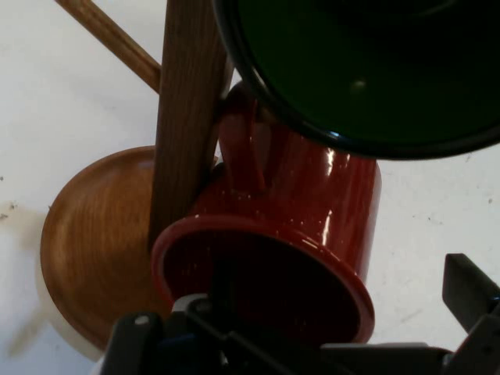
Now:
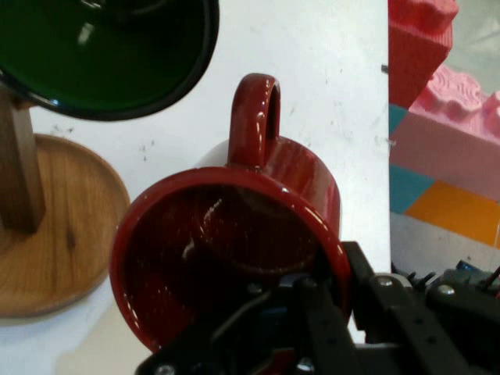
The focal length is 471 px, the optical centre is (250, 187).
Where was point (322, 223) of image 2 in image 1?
moved
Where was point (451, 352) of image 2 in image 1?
on the gripper
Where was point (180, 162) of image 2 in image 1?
hidden
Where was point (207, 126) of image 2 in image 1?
hidden
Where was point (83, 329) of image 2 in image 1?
out of view
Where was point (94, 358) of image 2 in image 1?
out of view
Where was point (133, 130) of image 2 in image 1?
hidden
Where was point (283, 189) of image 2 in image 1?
moved
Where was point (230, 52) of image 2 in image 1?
hidden
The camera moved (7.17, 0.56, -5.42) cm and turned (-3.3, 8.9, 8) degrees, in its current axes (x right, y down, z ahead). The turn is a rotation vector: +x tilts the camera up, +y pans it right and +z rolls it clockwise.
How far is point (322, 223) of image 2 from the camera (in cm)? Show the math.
Match in image 1: it moved, so can't triangulate
Depth by eye ≈ 14.7 cm
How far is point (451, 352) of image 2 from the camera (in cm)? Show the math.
Match in image 1: it moves with the camera, so can't triangulate
Depth by eye ≈ 9.9 cm
